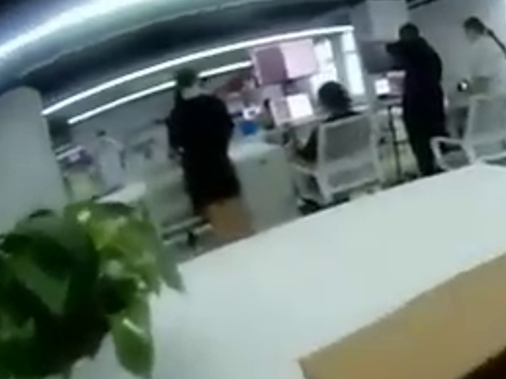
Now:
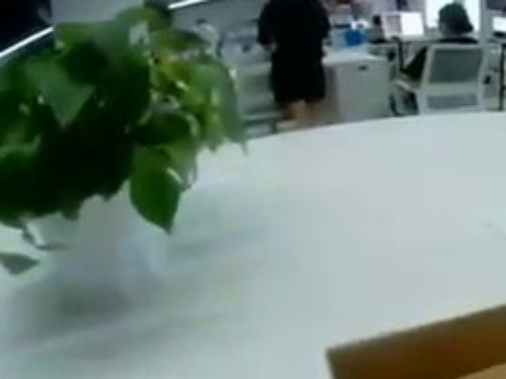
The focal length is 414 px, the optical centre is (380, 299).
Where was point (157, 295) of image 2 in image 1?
out of view
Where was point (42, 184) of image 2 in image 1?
[38, 356]
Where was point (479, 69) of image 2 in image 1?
[370, 136]
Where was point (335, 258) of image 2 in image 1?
[278, 369]
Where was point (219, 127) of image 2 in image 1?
[159, 276]
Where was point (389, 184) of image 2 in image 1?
[307, 290]
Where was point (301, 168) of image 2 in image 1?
[230, 289]
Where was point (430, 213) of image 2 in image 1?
[345, 311]
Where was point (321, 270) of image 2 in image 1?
out of view
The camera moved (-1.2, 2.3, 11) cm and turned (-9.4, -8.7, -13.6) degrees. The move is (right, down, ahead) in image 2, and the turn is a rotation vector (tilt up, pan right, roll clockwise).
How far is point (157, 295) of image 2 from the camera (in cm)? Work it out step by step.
In image 1: out of view, so can't triangulate
Estimated depth ≈ 39.2 cm
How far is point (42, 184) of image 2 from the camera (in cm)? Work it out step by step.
In image 1: (38, 356)
Lens distortion: too large to triangulate
Estimated depth ≈ 24.2 cm
